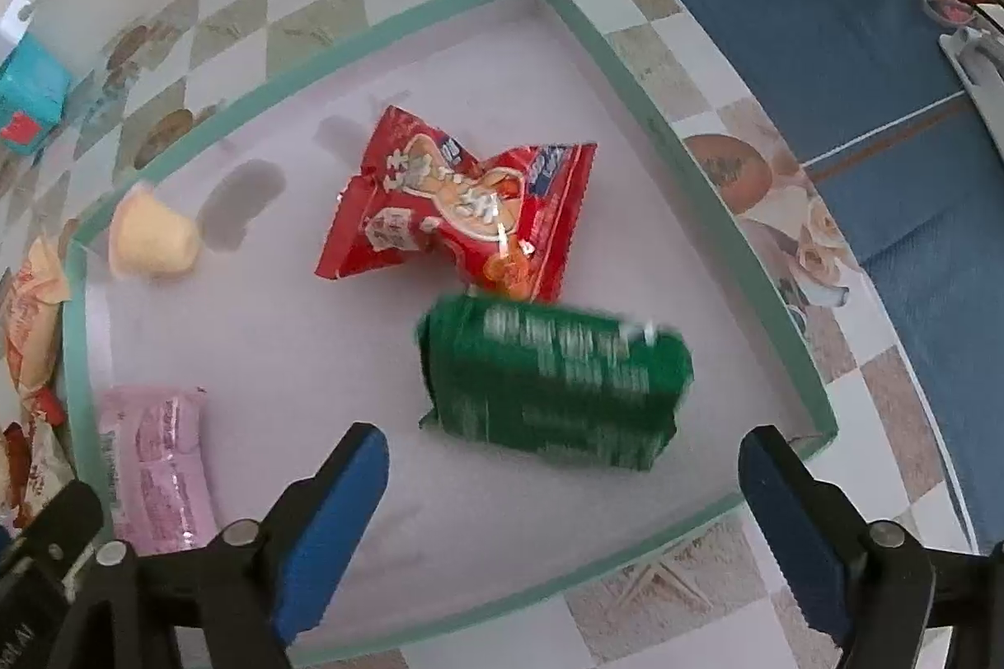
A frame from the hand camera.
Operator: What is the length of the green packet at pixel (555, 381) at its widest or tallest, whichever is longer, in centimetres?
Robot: Approximately 7.4 cm.
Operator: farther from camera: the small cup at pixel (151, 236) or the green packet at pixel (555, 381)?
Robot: It's the small cup.
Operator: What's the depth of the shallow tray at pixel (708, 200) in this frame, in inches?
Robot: The depth is 6.5 in.
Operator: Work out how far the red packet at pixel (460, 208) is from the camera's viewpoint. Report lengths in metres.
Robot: It's about 0.148 m away.
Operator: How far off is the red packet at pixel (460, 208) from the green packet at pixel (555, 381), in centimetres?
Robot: I'd say 5.8 cm.
